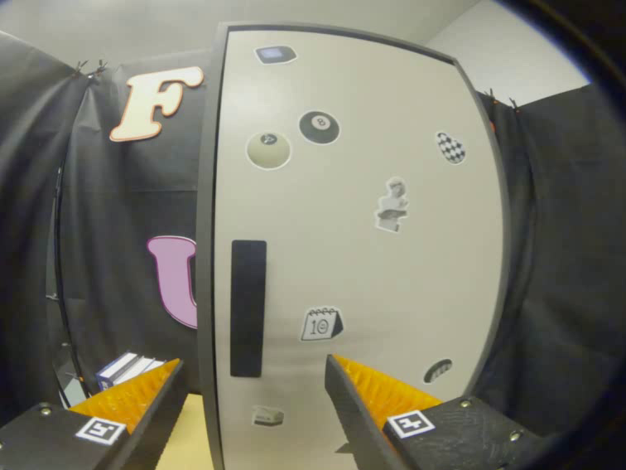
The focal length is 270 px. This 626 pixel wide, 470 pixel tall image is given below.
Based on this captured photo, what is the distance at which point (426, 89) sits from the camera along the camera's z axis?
0.280 metres

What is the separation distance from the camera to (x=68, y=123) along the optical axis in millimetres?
554

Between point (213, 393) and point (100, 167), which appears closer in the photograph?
point (213, 393)

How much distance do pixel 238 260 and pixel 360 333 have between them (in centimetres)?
14.7

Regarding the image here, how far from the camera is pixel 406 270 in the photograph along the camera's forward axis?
10.32 inches

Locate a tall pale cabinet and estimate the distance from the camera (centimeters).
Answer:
[358, 262], 25.3 centimeters

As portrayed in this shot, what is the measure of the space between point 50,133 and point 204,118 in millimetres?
770

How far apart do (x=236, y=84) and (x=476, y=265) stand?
1.159 ft

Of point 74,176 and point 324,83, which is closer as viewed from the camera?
point 324,83

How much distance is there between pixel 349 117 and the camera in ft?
0.843

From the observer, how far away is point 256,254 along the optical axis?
23.5 cm

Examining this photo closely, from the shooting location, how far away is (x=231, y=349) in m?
0.234

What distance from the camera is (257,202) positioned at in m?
0.238

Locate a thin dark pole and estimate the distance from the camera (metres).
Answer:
(59,278), 0.536 metres

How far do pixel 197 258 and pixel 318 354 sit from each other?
0.162 meters

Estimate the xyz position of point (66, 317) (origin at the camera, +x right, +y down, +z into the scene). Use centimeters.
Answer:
(-73.8, 28.1, 53.4)

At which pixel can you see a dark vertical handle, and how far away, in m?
[247, 307], 0.234 m

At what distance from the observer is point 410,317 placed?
0.869 feet

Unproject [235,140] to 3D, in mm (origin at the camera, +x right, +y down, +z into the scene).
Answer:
(-70, -105, 238)

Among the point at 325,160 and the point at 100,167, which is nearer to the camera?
the point at 325,160
